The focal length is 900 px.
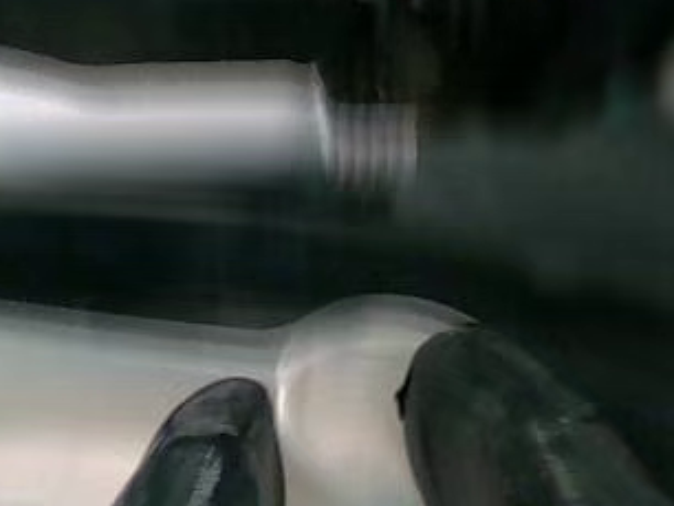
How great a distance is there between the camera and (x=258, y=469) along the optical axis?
0.078 meters

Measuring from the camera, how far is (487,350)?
94 mm

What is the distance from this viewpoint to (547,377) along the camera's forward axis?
0.086m

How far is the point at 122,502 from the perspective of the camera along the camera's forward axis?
0.073 m

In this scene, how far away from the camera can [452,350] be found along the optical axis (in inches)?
3.79

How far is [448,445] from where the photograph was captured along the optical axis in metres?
0.085
